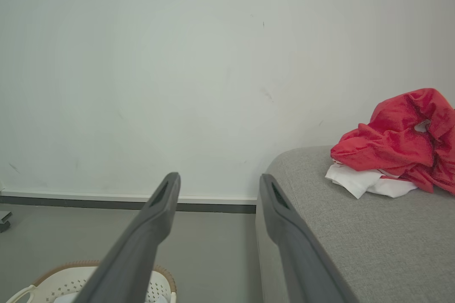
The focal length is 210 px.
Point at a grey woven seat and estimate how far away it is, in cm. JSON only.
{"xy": [376, 243], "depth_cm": 23.8}
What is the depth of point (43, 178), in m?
0.756
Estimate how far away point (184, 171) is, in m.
0.704
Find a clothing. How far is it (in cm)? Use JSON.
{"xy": [408, 143], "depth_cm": 28.3}
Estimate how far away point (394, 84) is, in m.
0.525
